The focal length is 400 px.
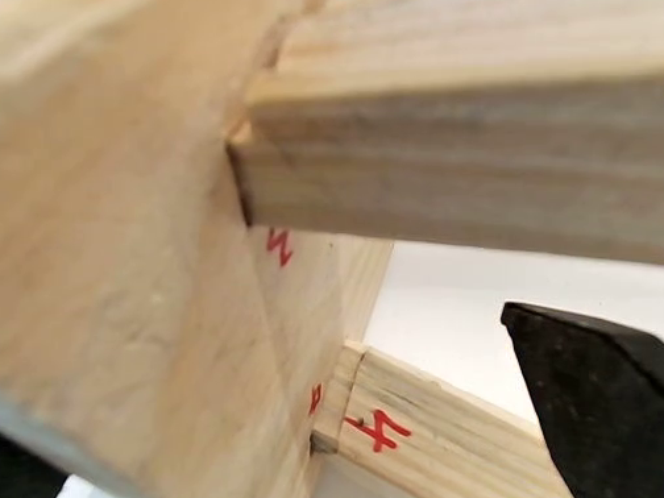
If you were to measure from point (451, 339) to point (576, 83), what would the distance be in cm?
15.5

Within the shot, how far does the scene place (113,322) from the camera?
1.47 inches

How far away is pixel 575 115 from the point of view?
1.53 inches

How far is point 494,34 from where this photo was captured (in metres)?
0.042

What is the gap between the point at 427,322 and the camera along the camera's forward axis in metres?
0.185

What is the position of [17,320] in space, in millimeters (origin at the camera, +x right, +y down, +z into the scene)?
(-23, 5, 28)

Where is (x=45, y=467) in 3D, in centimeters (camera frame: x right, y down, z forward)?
(-4.3, 3.3, 5.6)

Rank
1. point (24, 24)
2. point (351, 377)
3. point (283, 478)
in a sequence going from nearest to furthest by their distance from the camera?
point (24, 24)
point (283, 478)
point (351, 377)

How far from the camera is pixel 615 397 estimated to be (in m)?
0.063

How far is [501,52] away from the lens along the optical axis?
0.040 meters

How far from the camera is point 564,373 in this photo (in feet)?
0.245

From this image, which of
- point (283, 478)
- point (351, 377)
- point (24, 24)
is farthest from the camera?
point (351, 377)

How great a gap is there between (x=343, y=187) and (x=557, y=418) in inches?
2.46

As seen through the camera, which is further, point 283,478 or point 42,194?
point 283,478

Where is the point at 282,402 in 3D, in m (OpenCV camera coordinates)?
(-0.011, 0.033, 0.083)

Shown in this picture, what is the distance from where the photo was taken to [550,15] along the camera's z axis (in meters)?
0.042

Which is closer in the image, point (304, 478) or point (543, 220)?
point (543, 220)

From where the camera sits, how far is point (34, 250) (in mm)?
29

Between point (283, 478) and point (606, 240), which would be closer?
point (606, 240)

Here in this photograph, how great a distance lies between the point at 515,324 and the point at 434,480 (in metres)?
0.052

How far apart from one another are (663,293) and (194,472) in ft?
0.754

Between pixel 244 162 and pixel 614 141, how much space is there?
0.038 metres
